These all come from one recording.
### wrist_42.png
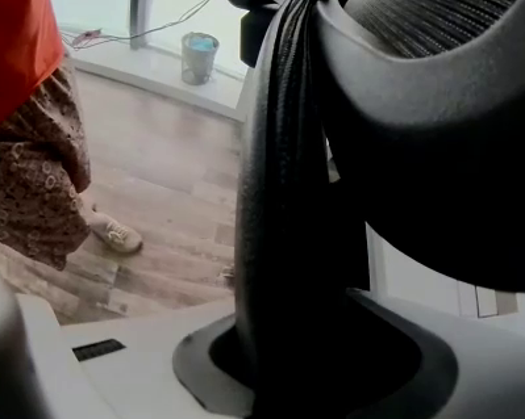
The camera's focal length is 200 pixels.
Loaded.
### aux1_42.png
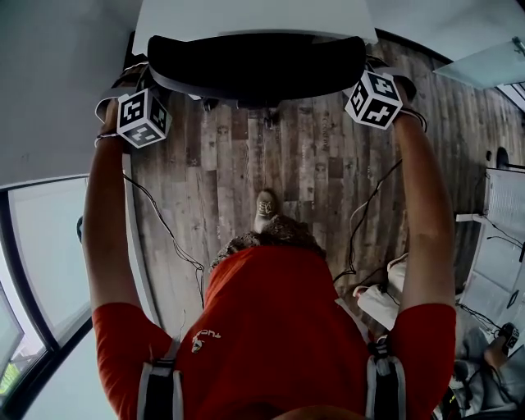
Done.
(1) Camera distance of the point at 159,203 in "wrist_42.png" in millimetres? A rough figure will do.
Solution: 1001 mm
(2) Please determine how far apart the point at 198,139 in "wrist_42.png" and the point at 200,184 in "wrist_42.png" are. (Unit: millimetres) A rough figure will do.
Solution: 315 mm
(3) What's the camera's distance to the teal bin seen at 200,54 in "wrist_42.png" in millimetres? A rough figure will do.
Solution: 1016 mm
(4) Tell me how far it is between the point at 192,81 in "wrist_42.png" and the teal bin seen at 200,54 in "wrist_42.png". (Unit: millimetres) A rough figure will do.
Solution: 218 mm
